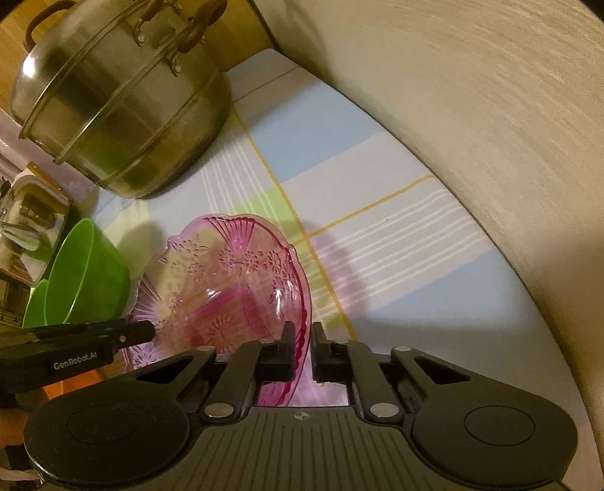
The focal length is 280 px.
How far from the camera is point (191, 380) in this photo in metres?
0.069

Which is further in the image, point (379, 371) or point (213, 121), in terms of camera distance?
point (213, 121)

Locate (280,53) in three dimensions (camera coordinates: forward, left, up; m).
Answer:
(0.439, 0.045, 0.405)

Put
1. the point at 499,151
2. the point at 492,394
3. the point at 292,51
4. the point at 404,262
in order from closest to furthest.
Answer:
the point at 492,394, the point at 499,151, the point at 404,262, the point at 292,51

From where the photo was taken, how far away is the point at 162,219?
1.065ft

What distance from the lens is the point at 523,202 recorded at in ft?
0.406

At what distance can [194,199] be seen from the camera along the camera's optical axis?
0.313 meters

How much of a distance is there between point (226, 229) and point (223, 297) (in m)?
0.050

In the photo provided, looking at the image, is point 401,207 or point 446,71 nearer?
point 446,71

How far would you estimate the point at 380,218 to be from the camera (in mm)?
211

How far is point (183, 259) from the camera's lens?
201mm

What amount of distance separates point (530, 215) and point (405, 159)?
12.7cm

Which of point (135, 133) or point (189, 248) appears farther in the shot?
point (135, 133)

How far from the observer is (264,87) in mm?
363

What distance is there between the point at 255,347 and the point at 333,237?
0.468ft

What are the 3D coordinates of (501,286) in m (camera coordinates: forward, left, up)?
(0.156, -0.134, -0.016)

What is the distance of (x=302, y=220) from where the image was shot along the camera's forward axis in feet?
0.785

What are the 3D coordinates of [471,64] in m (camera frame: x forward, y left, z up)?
(0.098, -0.086, 0.101)

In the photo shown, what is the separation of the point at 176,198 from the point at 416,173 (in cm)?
28.1

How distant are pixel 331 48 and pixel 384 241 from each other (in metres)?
0.230

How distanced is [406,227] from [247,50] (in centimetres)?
49.2

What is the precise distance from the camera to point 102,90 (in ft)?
0.626

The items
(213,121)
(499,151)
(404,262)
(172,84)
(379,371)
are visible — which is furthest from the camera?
(213,121)
